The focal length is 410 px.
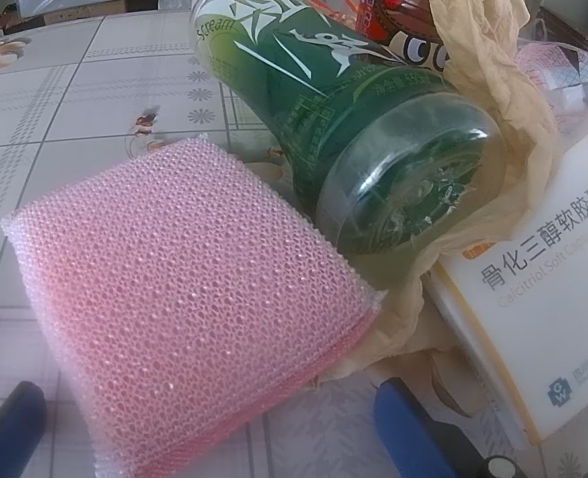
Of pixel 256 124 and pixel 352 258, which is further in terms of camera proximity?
pixel 256 124

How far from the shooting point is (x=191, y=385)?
0.317 ft

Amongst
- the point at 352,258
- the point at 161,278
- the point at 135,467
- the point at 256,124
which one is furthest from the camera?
the point at 256,124

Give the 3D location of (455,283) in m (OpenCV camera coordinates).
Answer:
(0.051, 0.013, 0.120)

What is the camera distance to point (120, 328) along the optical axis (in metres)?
0.100

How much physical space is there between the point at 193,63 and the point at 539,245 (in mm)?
250

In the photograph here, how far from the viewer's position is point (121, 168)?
0.144 meters

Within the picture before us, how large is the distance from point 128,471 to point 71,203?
92 millimetres

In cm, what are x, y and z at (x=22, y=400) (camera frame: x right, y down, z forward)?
(-7.3, 4.4, 8.7)

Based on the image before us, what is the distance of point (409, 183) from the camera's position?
0.121 m

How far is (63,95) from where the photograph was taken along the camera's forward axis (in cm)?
22.8

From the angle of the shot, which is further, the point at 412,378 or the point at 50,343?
the point at 412,378

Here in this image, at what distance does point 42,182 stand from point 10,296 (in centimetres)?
6.8

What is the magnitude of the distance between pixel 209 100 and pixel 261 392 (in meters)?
0.190

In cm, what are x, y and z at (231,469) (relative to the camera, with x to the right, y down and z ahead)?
(-1.7, 7.0, 10.9)

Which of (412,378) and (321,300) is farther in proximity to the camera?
(412,378)

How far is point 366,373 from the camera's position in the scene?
13.8cm

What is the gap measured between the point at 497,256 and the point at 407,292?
0.035 metres

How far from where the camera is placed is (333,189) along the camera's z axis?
0.124 metres

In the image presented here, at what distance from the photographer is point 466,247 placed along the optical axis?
0.402ft

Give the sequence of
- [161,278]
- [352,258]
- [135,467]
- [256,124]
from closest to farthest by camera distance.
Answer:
[135,467]
[161,278]
[352,258]
[256,124]

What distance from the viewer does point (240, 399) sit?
4.01 inches

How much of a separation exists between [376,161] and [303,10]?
0.350 feet
